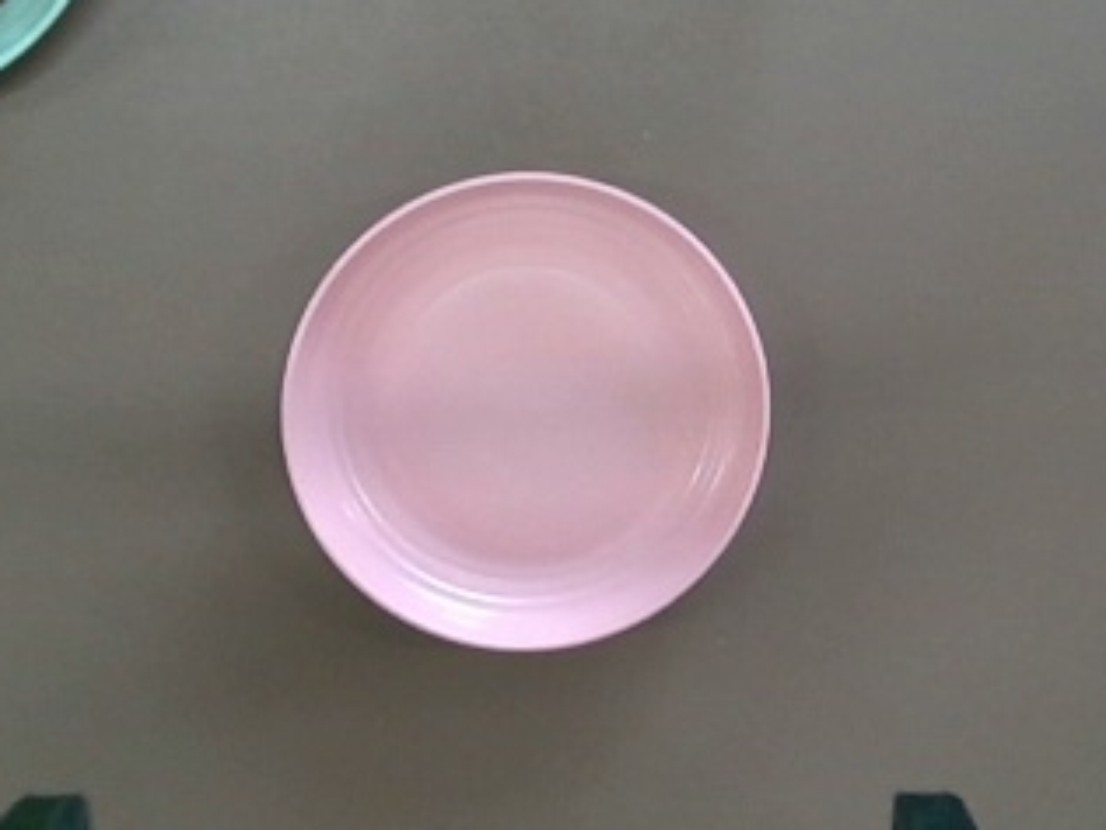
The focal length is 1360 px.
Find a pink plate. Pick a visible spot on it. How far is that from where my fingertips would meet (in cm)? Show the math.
Where the fingertips would meet: at (496, 825), depth ≈ 16.4 cm
Pink plate: at (526, 404), depth ≈ 57.4 cm
Ahead = object depth - fingertip depth = 57.4 - 16.4 = 41.0 cm
Right of the fingertips ≈ -1.3 cm
Down from the fingertips ≈ -2.3 cm
Straight-line distance = sqrt(ahead^2 + right^2 + down^2) = sqrt(41.0^2 + (-1.3)^2 + (-2.3)^2) = 41.1 cm
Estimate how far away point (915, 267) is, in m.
0.582
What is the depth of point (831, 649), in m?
0.602
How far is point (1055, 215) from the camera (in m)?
0.584
